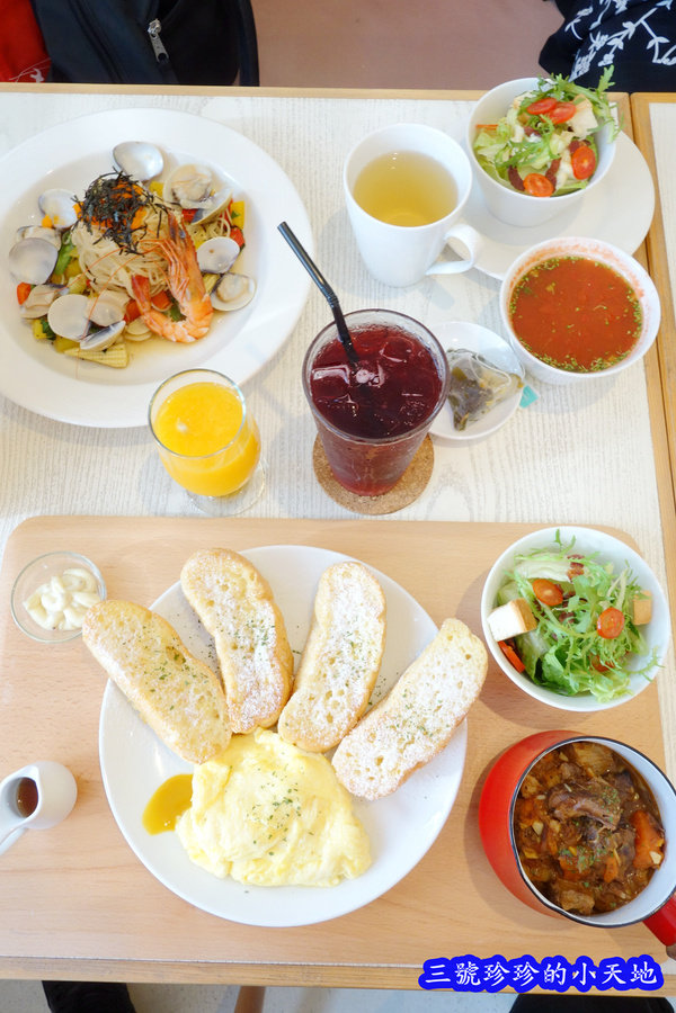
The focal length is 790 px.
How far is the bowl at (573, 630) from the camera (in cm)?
54.4
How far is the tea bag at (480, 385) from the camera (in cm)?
63.2
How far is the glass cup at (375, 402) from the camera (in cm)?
55.5
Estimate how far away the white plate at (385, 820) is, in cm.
54.2
